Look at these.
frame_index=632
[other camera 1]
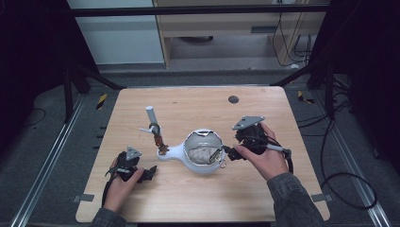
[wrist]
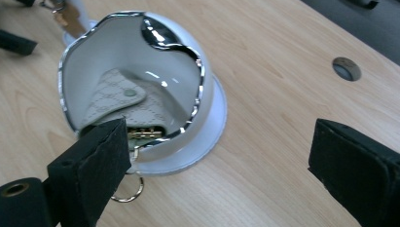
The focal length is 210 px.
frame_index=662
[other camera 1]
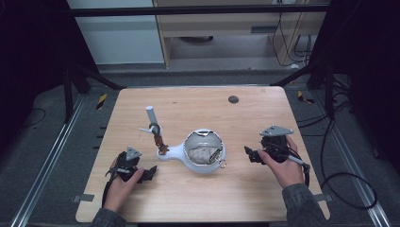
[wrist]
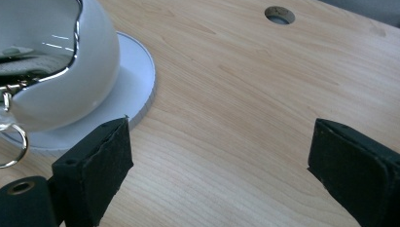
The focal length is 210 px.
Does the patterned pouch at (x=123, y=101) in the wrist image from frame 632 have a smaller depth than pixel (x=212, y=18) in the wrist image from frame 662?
Yes

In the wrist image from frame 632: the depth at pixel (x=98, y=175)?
Approximately 69 mm

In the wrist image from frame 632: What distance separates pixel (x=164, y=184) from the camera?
Approximately 226 mm

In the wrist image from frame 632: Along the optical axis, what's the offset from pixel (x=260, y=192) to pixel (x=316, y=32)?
Approximately 136 mm

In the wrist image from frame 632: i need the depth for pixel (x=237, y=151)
Approximately 254 mm

